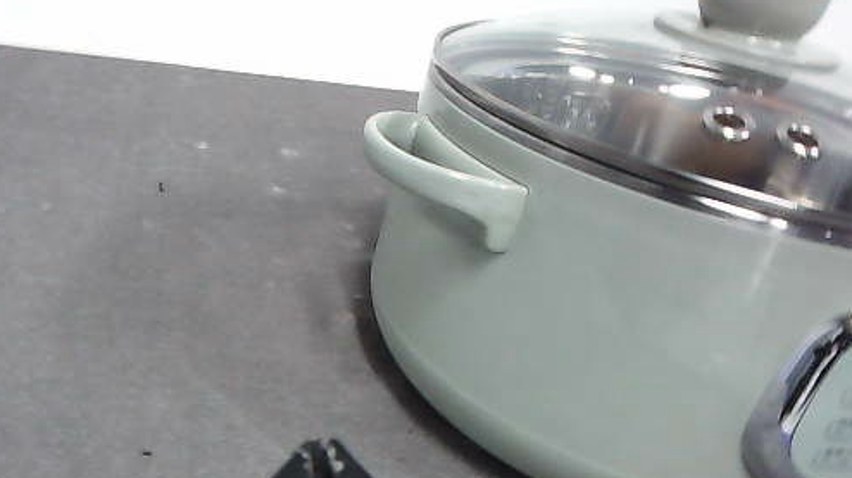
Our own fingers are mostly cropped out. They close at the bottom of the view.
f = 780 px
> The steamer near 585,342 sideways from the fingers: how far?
right: 8.8 cm
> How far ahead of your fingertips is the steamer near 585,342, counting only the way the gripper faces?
about 12.7 cm
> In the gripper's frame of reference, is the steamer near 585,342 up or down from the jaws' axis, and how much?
down: 3.1 cm
